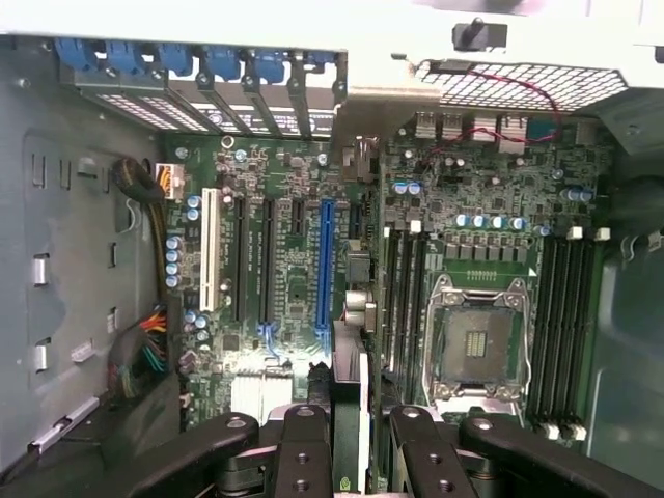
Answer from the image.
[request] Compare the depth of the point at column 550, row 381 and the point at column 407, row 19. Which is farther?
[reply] It's the point at column 550, row 381.
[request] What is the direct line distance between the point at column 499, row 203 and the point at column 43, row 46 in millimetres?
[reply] I get 278 mm.
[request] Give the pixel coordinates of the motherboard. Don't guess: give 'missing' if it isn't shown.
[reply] column 300, row 250
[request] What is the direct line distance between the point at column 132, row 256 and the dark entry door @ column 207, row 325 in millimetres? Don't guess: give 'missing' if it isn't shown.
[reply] missing
